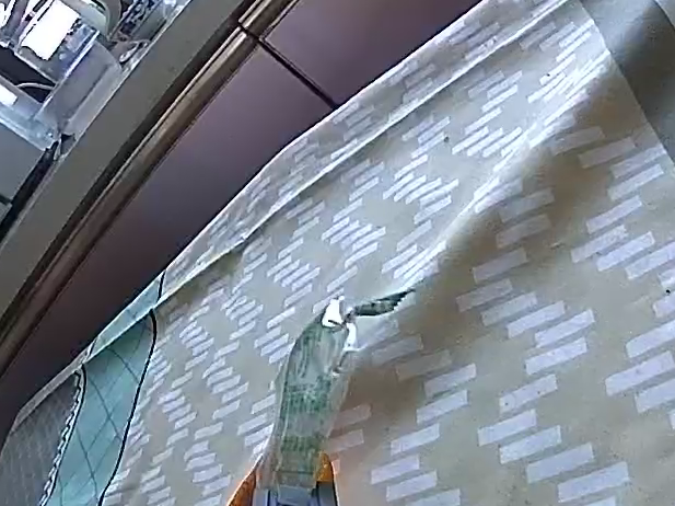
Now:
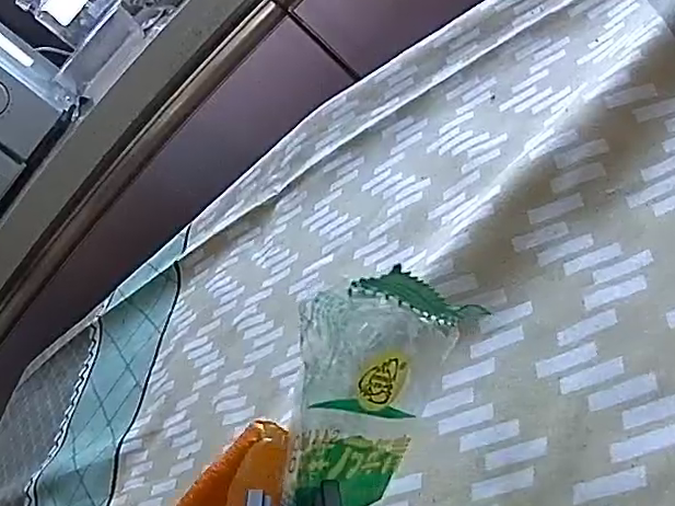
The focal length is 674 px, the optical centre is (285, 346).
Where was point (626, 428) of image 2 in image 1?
[561, 501]
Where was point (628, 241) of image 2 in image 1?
[571, 300]
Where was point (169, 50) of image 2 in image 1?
[145, 84]
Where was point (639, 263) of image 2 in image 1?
[580, 324]
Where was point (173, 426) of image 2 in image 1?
[149, 482]
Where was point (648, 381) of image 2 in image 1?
[585, 452]
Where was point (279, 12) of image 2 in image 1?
[251, 41]
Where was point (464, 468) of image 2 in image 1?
out of view
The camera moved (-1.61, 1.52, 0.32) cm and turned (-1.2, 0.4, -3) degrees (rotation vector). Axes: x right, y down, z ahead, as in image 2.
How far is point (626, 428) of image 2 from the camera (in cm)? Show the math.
Match in image 1: (561, 501)
Lens distortion: too large to triangulate
Depth ≈ 12.5 cm
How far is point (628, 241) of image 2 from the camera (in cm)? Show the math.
Match in image 1: (571, 300)
Lens distortion: too large to triangulate
Depth ≈ 15.0 cm
